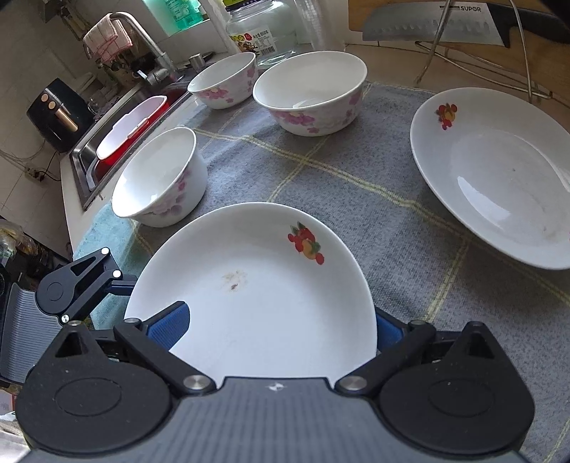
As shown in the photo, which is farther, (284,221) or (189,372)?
(284,221)

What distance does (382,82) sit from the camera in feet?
0.83

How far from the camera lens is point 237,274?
6.89 inches

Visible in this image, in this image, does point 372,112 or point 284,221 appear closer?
point 284,221

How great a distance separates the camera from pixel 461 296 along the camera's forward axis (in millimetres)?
130

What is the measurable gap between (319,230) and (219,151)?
7.44 inches

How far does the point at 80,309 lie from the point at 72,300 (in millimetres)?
12

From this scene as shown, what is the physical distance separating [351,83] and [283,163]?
0.352 ft

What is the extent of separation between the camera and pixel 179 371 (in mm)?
61

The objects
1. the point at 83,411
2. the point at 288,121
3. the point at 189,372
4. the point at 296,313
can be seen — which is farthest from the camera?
the point at 288,121

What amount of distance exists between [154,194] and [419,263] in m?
0.27

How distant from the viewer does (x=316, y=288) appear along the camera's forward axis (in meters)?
0.15

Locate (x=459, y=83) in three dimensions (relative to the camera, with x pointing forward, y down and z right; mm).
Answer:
(208, -186, 212)

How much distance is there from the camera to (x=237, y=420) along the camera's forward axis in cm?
4.5

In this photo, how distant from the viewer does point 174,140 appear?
0.25 metres

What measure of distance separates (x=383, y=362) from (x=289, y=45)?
1.536 feet

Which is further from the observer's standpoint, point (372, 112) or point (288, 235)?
point (372, 112)

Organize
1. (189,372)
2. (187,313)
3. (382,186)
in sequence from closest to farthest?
(189,372) < (187,313) < (382,186)

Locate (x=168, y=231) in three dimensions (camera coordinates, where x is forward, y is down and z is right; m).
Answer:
(0.252, -0.013, -0.109)

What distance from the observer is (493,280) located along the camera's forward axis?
0.12 metres

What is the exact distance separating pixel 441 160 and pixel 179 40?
2.685 feet

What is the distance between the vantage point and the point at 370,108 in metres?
0.23

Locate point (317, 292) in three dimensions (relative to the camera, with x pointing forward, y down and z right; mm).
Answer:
(147, 28, 23)
